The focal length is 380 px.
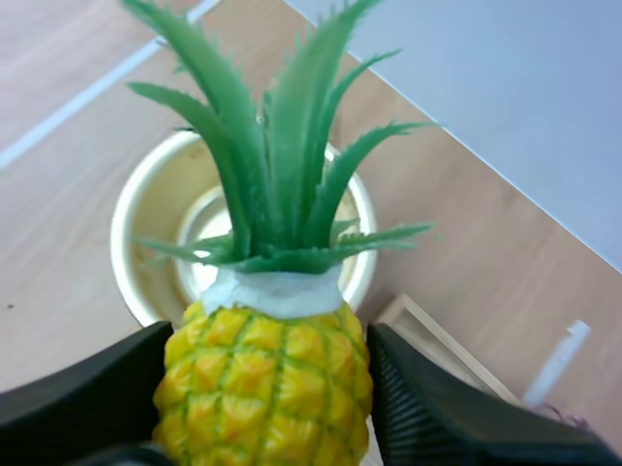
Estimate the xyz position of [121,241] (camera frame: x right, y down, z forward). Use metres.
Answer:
(-0.119, 0.003, 0.232)

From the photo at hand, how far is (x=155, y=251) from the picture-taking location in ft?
0.862

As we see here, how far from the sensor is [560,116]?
0.289 metres

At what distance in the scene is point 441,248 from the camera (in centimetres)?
31.5

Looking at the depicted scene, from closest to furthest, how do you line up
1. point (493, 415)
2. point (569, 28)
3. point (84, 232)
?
1. point (493, 415)
2. point (569, 28)
3. point (84, 232)

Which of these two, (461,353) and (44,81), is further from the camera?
(44,81)

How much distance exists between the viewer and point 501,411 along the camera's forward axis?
0.065 metres

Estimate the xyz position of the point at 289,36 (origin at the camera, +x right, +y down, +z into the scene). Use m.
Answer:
(-0.024, -0.195, 0.364)

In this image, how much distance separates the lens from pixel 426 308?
301mm

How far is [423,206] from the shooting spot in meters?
0.324

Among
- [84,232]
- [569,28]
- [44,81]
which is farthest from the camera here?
[44,81]

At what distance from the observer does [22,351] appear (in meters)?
0.277

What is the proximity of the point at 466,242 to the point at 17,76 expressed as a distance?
425 mm

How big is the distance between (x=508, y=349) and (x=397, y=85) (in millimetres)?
248

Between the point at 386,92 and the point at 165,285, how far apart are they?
257 millimetres

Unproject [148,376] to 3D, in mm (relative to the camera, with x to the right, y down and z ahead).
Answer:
(-45, 38, 101)

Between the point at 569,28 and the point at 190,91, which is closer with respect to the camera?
the point at 569,28

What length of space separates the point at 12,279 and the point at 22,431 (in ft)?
0.972

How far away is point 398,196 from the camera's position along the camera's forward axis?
325 millimetres

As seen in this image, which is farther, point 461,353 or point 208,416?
point 461,353

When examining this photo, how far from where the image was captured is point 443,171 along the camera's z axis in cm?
33.3

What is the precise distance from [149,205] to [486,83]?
0.282 meters

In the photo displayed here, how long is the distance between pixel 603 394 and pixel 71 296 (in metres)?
0.420
